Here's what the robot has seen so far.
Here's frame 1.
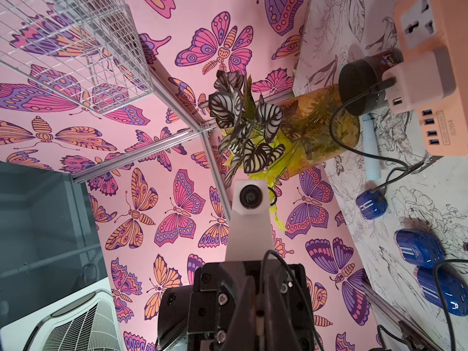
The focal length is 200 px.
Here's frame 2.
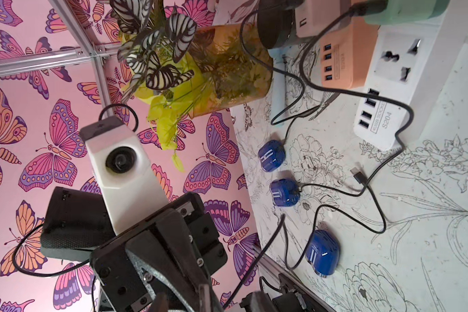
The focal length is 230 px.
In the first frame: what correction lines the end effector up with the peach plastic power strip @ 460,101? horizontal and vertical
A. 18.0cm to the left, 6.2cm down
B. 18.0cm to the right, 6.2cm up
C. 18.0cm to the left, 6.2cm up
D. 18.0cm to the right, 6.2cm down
B. 18.0cm to the right, 6.2cm up
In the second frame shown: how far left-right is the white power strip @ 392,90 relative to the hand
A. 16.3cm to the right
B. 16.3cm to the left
A. 16.3cm to the right
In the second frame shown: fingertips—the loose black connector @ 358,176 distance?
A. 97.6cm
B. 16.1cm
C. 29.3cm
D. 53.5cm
C. 29.3cm
